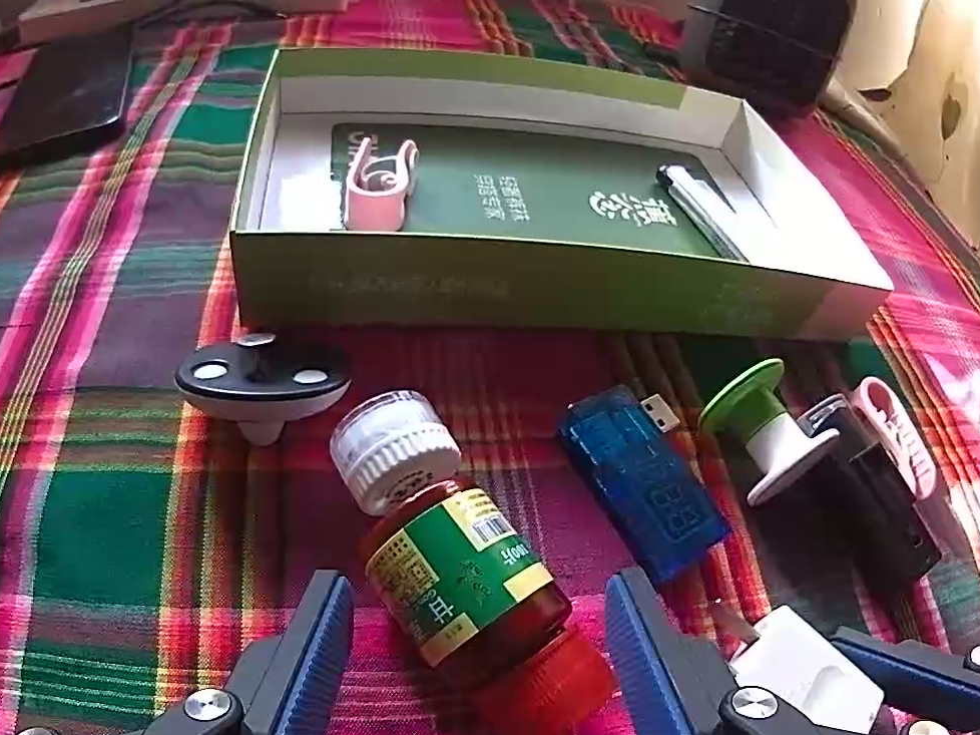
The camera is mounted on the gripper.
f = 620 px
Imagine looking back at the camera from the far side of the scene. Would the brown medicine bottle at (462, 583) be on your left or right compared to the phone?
left
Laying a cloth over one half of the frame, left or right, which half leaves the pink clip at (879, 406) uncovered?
left
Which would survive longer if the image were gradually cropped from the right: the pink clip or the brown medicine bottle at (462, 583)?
the brown medicine bottle
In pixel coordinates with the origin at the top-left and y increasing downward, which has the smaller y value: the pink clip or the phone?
the phone
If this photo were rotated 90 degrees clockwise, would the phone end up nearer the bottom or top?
top
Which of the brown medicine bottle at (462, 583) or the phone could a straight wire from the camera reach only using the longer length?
the phone
